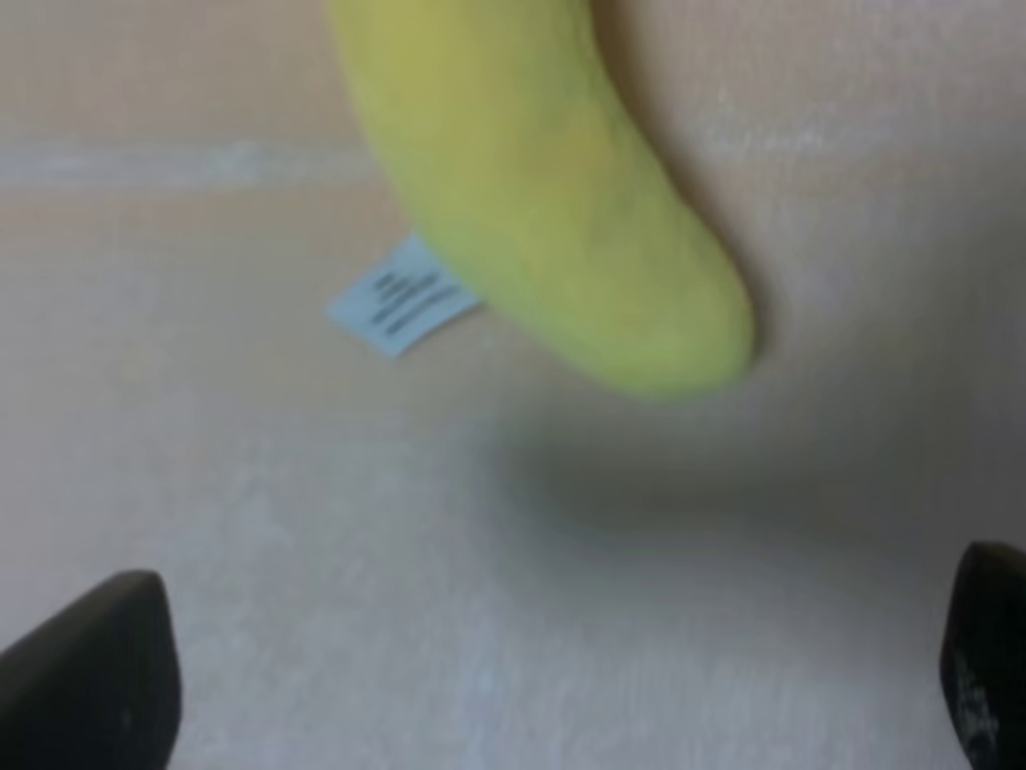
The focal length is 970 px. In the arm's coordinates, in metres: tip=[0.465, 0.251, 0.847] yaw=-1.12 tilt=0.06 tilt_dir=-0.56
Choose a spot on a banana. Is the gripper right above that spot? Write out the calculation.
Banana: pixel (521, 169)
Where the gripper would land: (509, 353)
Error right in the image ≈ 0.001 m
Error up in the image ≈ 0.047 m
Image right, in the arm's axes = (cos(yaw), sin(yaw)) = (cos(-1.12), sin(-1.12)) = (0.436, -0.900)
Image up, in the arm's axes = (-sin(yaw), cos(yaw)) = (0.900, 0.436)
Move = error right × image right + error up × image up = 0.001 × (0.436, -0.900) + 0.047 × (0.900, 0.436) = (0.043, 0.020) m
Target = tip + move = (0.465, 0.251) + (0.043, 0.020) = (0.508, 0.271) m
Distance to move = √(0.043² + 0.020²) = 0.047 m
Lined up (within 0.02 m)? 0.047 ≥ 0.02, so no
